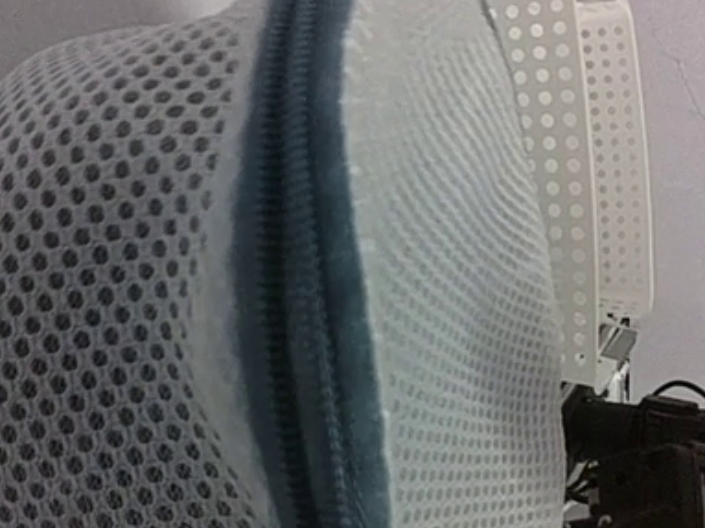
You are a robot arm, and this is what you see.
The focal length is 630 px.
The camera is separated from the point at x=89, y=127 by 78 mm.
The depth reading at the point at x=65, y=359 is 75 mm.
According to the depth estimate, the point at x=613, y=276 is 569 mm from the camera.
